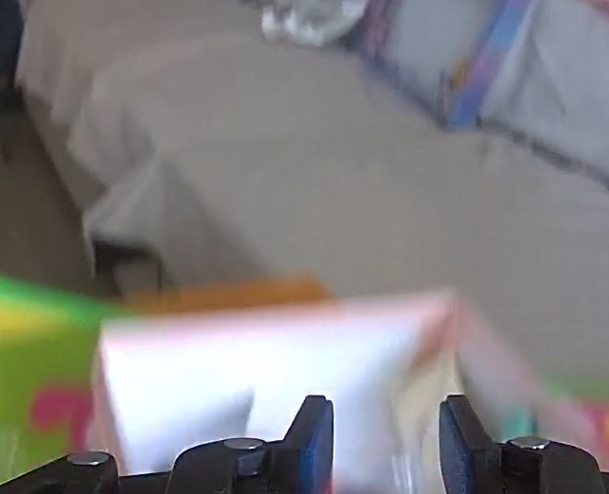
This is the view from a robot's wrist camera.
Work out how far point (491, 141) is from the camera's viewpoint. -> 1.088 metres
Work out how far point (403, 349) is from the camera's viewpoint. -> 0.385 metres
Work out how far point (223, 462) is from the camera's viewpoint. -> 0.096 metres
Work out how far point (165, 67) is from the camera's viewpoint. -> 1.183 metres
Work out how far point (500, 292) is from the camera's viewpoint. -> 0.655 metres
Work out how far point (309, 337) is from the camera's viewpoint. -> 0.354 metres
